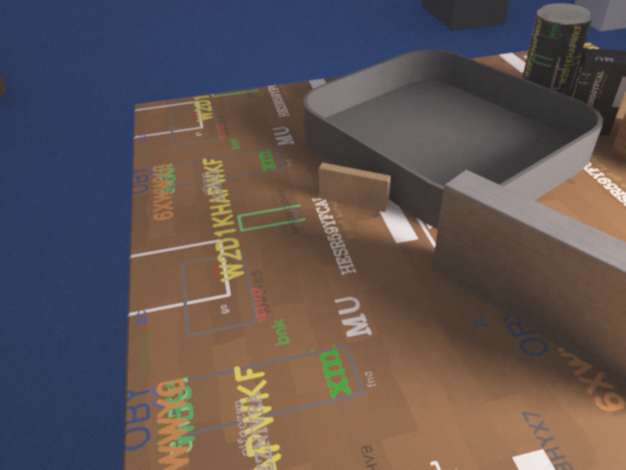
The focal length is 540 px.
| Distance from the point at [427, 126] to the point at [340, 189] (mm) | 196 millimetres |
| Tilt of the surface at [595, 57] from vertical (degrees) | 89° |
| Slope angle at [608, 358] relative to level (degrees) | 90° |
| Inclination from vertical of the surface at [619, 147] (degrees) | 0° |
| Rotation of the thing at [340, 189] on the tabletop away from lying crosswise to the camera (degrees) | 22° |
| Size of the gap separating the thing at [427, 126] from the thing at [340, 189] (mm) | 10 millimetres |
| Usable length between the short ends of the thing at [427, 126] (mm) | 284 millimetres |
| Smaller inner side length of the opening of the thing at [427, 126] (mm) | 254 millimetres |
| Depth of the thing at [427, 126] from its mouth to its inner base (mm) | 46 millimetres |
